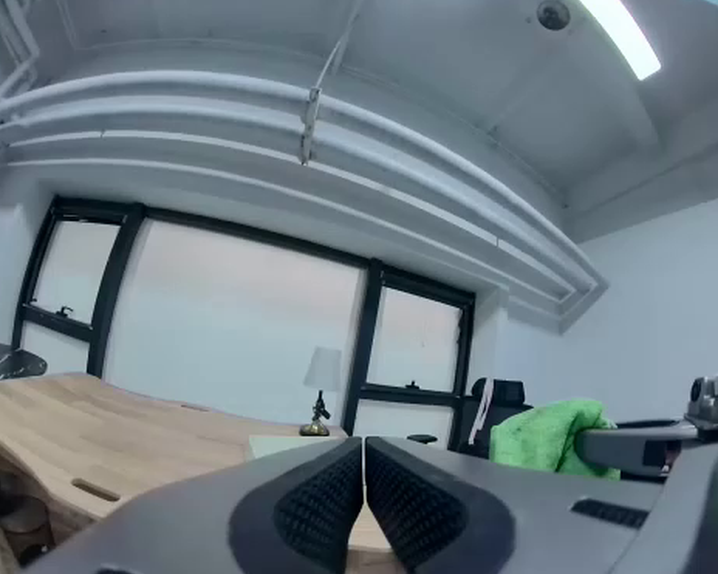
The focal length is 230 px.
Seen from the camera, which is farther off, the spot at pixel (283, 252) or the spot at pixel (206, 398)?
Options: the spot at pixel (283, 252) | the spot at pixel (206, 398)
the spot at pixel (283, 252)
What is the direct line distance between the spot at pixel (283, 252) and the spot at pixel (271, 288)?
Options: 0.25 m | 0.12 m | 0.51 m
0.25 m
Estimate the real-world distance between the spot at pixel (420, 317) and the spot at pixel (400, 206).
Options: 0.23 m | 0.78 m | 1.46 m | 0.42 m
0.78 m
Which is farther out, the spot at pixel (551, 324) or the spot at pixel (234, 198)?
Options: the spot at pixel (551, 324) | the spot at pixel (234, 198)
the spot at pixel (551, 324)
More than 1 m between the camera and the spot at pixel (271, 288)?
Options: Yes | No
Yes
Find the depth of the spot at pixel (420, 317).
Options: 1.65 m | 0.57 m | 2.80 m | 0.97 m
1.65 m
